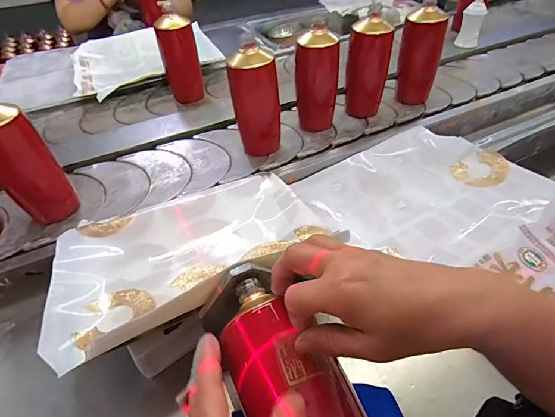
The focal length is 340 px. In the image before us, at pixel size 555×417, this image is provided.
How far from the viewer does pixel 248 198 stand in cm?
49.7

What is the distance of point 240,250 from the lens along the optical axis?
0.435 meters

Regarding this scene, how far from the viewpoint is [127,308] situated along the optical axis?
0.383 m

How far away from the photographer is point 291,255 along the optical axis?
10.04 inches

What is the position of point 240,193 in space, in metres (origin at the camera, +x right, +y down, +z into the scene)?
(-0.054, -0.022, 0.505)

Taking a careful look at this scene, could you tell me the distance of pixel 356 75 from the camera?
0.690 meters

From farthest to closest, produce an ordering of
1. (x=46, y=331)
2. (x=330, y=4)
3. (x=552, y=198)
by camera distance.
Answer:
(x=330, y=4), (x=552, y=198), (x=46, y=331)

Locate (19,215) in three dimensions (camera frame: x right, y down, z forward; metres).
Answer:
(-0.427, 0.011, 0.564)

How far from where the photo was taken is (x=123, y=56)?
96.4cm

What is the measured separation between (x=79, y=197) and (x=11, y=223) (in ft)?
0.363

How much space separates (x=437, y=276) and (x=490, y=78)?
2.643ft

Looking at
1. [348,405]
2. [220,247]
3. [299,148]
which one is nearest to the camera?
[348,405]

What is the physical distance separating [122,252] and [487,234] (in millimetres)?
495

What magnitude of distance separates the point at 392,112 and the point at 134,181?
54.5cm

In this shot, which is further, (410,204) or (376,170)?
(376,170)

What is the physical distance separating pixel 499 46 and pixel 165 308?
120.2cm

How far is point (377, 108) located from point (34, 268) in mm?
684

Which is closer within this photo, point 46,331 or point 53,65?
point 46,331

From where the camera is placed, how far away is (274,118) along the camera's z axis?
1.999 ft

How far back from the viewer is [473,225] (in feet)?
1.666

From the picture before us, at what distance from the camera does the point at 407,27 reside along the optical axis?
0.696 metres

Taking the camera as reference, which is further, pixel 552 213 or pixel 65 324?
pixel 552 213

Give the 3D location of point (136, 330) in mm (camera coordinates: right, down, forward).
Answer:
(-128, 111, 309)
